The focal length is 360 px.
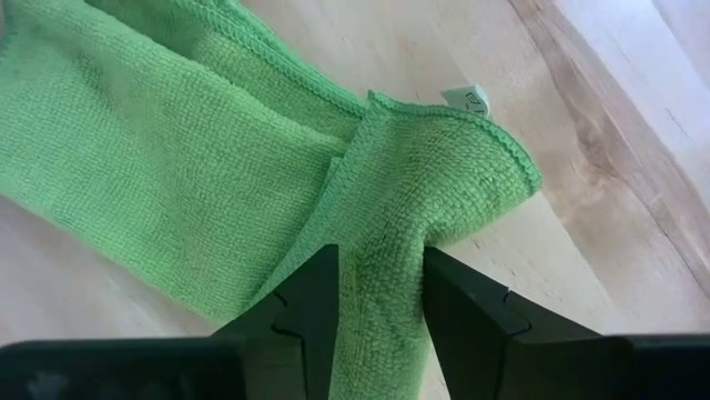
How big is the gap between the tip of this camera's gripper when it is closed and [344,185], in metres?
0.036

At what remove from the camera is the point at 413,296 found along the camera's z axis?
0.322ft

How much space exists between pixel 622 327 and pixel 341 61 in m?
0.173

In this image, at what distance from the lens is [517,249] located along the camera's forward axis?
0.159m

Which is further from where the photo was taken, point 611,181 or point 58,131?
point 611,181

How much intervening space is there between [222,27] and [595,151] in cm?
16.4

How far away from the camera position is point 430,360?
0.160 metres

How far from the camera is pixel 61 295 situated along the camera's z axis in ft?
0.498

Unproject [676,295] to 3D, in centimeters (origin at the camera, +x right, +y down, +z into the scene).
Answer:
(14.6, 4.3, 16.2)

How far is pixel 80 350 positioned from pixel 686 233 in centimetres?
21.7

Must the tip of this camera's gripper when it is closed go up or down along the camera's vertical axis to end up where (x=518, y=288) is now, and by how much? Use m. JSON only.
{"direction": "down", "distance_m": 0.021}

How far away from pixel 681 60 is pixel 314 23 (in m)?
0.162

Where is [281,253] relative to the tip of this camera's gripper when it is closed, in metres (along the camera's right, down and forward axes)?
(-0.039, 0.002, 0.031)

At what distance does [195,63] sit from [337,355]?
4.40 inches

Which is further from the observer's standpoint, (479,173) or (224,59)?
(224,59)

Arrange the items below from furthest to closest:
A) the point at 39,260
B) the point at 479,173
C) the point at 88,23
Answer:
1. the point at 39,260
2. the point at 88,23
3. the point at 479,173

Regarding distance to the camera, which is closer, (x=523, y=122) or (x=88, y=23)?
(x=88, y=23)

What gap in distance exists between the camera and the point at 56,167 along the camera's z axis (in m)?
0.134

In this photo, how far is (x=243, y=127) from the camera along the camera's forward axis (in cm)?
13.4

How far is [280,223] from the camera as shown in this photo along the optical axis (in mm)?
139

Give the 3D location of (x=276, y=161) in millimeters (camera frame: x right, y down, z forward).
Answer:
(-29, -15, 137)

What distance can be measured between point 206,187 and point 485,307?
0.109 meters

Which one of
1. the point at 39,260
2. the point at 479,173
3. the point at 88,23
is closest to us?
the point at 479,173

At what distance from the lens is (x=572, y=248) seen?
0.160 m

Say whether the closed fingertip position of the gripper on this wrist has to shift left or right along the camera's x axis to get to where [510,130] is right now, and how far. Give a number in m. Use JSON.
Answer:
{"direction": "right", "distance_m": 0.058}

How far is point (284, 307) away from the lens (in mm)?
68

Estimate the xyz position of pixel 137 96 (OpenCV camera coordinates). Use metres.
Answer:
(-0.079, -0.038, 0.131)
